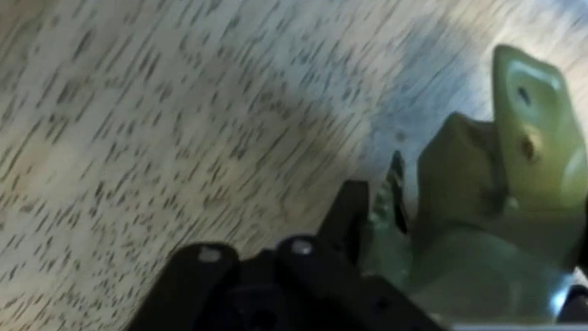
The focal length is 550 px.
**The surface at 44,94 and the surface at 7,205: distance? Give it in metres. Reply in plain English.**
The surface at 44,94 and the surface at 7,205 sit about 0.037 metres from each other.

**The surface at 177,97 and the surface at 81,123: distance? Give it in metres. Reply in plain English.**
The surface at 177,97 and the surface at 81,123 sit about 0.026 metres from each other.

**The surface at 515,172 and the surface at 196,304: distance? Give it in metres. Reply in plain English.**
The surface at 515,172 and the surface at 196,304 sit about 0.079 metres from each other.

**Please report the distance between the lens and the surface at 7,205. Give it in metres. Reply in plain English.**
The range from the camera to the surface at 7,205 is 0.167 metres.

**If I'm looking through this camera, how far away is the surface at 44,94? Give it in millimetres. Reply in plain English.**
The distance between the lens and the surface at 44,94 is 151 millimetres.

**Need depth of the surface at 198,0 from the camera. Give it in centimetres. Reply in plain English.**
From the viewpoint of this photo, the surface at 198,0 is 14.4 centimetres away.

